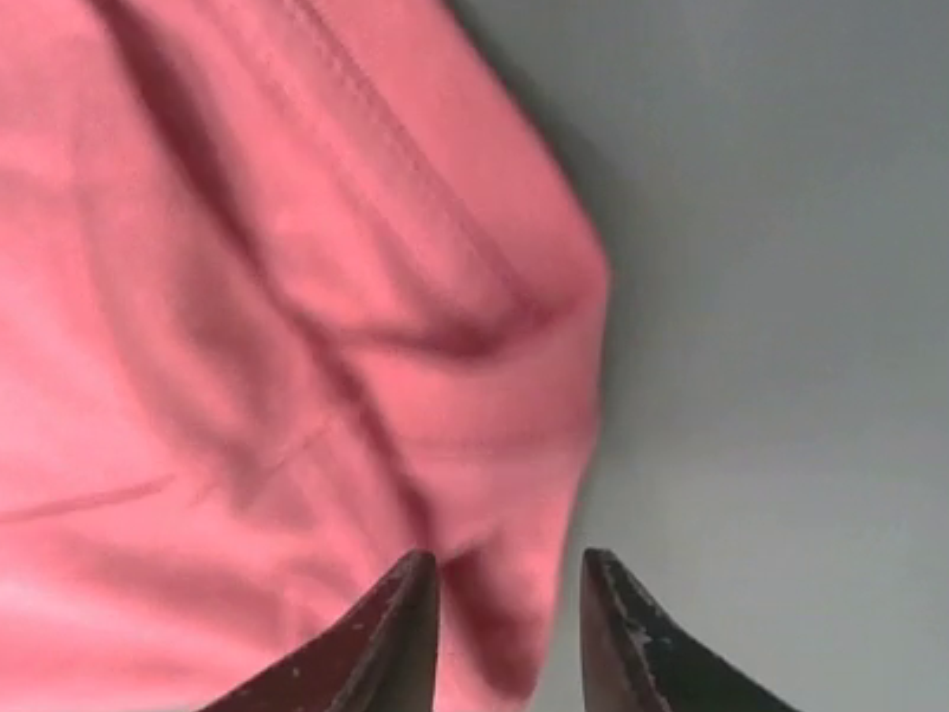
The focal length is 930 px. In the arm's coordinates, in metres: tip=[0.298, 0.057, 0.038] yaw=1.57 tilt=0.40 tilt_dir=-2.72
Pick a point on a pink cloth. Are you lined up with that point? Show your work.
Pink cloth: at (190, 285)
Where the gripper would land: (526, 493)
Offset right in the picture ≈ -0.058 m
Offset up in the picture ≈ 0.034 m
Picture right, in the arm's axes = (cos(yaw), sin(yaw)) = (cos(1.57), sin(1.57)) = (0.001, 1.000)
Picture up, in the arm's axes = (-sin(yaw), cos(yaw)) = (-1.000, 0.001)
Move = offset right × picture right + offset up × picture up = -0.058 × (0.001, 1.000) + 0.034 × (-1.000, 0.001) = (-0.034, -0.058) m
New position = tip + move = (0.298, 0.057) + (-0.034, -0.058) = (0.264, -0.001) m
Length of the move = √((-0.034)² + (-0.058)²) = 0.067 m
Lined up (within 0.02 m)? 0.067 ≥ 0.02, so no
